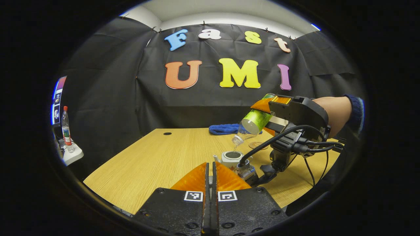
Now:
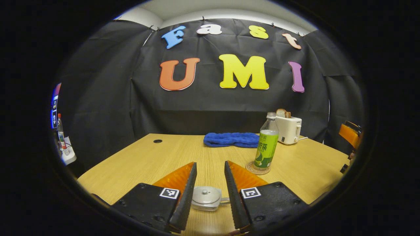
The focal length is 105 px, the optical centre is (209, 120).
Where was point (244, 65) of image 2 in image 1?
[240, 67]
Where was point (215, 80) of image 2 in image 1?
[215, 80]
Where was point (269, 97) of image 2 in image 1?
[261, 94]
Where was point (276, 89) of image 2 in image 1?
[267, 88]
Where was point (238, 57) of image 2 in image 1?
[235, 60]
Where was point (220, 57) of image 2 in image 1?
[220, 60]
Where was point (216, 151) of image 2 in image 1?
[223, 139]
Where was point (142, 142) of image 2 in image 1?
[152, 135]
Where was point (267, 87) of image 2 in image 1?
[259, 86]
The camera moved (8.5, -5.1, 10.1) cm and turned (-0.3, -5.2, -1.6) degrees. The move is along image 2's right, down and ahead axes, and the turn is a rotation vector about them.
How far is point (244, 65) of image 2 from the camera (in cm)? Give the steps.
Match in image 1: (240, 67)
Lens distortion: too large to triangulate
Estimated depth ≈ 58.7 cm
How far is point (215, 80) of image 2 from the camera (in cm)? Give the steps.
Match in image 1: (215, 80)
Lens distortion: too large to triangulate
Estimated depth ≈ 61.9 cm
